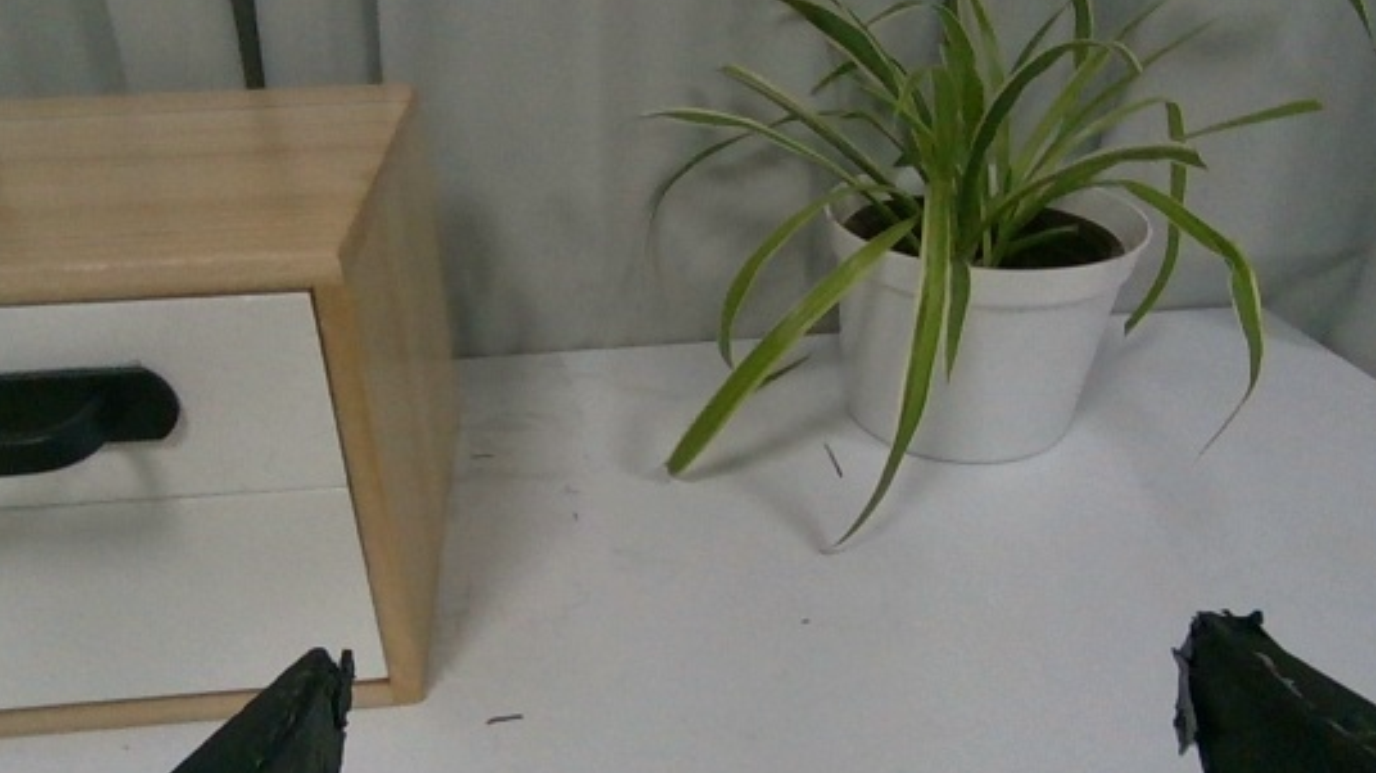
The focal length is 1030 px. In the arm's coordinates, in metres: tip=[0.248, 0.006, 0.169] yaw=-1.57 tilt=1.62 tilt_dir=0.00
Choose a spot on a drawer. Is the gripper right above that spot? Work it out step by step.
Drawer: at (252, 399)
Going straight down, the gripper lands: below the image
Error right in the image ≈ -0.145 m
Error up in the image ≈ 0.247 m
Image right, in the arm's axes = (cos(yaw), sin(yaw)) = (cos(-1.57), sin(-1.57)) = (0.001, -1.000)
Image up, in the arm's axes = (-sin(yaw), cos(yaw)) = (1.000, 0.001)
Move = error right * image right + error up * image up = -0.145 * (0.001, -1.000) + 0.247 * (1.000, 0.001) = (0.247, 0.145) m
Goal = tip + move = (0.248, 0.006) + (0.247, 0.145) = (0.495, 0.151) m
Length of the move = sqrt(0.247^2 + 0.145^2) = 0.286 m
Lined up (within 0.02 m)? 0.286 >= 0.02, so no
